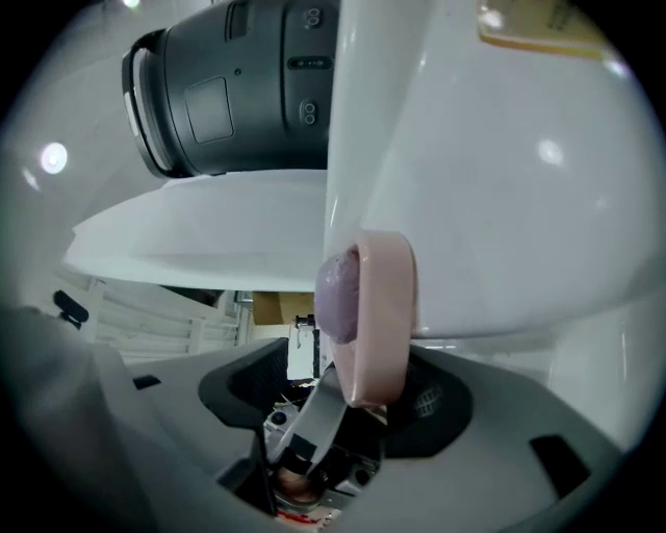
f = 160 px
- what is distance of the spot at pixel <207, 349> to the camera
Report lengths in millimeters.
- It's about 2195 mm away.
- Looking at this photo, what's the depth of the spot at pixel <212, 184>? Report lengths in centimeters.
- Its depth is about 31.1 cm.
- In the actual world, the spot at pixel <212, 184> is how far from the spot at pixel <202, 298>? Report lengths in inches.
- ~108.9 in
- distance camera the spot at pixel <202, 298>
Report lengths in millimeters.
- That's 2157 mm.
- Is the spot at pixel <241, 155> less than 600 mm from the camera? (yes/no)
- yes
